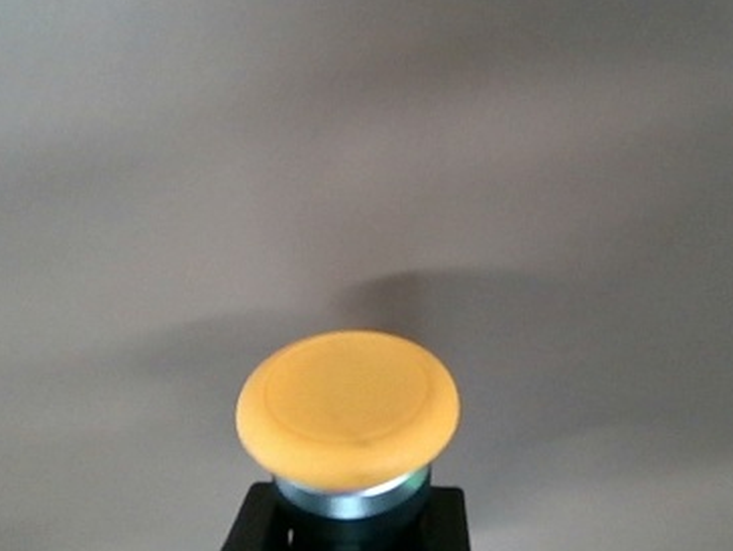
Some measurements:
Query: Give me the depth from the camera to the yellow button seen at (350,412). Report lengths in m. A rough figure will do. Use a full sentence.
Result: From where the picture was taken, the yellow button seen at (350,412) is about 0.14 m away.
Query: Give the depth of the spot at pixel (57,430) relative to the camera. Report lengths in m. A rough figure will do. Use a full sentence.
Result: The camera's distance to the spot at pixel (57,430) comes out to 0.20 m.
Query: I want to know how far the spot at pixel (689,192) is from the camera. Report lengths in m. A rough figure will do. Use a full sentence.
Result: The spot at pixel (689,192) is at a depth of 0.17 m.
